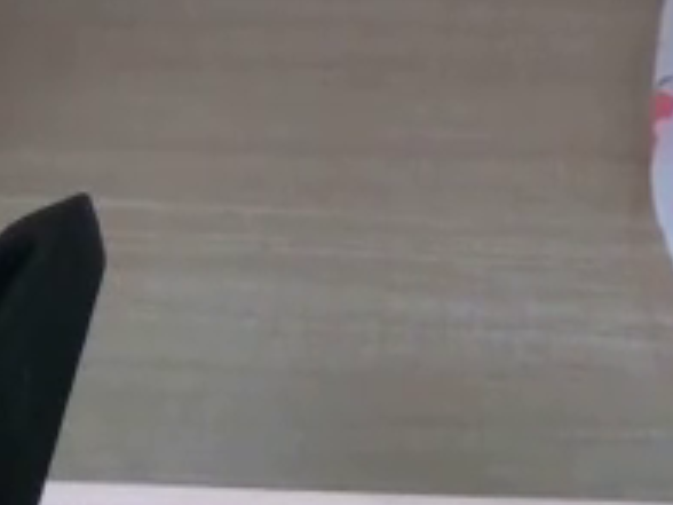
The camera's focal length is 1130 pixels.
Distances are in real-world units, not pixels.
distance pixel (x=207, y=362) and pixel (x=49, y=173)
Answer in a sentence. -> They're about 4.9 inches apart.
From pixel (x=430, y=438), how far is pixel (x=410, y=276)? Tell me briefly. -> roughly 3.0 inches
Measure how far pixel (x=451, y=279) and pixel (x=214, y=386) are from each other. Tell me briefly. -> About 4.2 inches.
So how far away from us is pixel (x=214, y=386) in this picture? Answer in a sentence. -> It's roughly 17.8 inches from the lens.
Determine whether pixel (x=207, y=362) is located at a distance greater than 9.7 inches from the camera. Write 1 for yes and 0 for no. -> 1
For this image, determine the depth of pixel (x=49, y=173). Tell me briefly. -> Looks like 20.4 inches.
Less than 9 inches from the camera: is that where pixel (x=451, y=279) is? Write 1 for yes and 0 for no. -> 0
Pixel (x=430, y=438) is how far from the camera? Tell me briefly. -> 17.1 inches from the camera.
